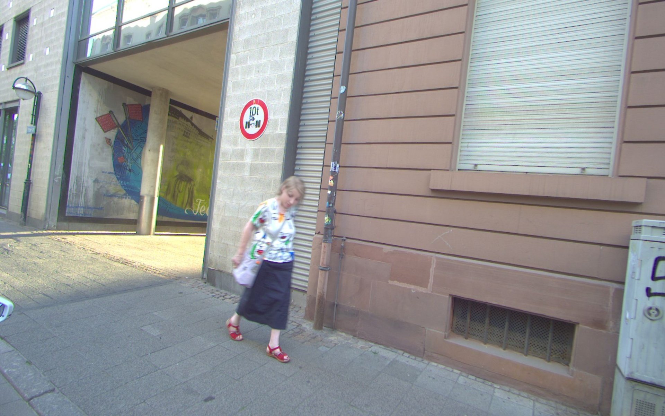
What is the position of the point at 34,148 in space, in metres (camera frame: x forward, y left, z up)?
(9.21, 8.08, 1.78)

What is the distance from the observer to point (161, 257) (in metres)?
7.16

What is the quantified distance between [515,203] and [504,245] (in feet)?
1.26

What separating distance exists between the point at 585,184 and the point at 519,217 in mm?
549

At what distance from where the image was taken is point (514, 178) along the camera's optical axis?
3.09m

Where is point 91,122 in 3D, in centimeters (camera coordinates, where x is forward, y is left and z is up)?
(925, 657, 246)

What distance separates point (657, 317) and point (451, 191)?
1.72m

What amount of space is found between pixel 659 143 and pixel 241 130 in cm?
457

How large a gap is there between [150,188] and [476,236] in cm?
959

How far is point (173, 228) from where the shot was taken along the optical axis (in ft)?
38.0

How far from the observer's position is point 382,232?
380 cm

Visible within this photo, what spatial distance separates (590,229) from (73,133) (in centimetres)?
1089

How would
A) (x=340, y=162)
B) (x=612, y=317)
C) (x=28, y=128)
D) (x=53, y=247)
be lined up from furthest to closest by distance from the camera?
(x=28, y=128) → (x=53, y=247) → (x=340, y=162) → (x=612, y=317)

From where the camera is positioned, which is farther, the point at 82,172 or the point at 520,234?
the point at 82,172

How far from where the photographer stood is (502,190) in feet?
10.3

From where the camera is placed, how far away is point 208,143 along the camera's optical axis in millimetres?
12456

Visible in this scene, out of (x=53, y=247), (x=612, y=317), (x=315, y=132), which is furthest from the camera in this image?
(x=53, y=247)

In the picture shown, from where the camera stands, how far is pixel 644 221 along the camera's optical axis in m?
2.65

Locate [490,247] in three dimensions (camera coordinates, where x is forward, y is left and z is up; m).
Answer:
(3.22, -1.48, -0.27)

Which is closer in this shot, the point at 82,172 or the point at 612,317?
the point at 612,317

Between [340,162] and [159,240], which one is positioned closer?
[340,162]

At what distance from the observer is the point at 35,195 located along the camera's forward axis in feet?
29.6

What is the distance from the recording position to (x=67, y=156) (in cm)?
886
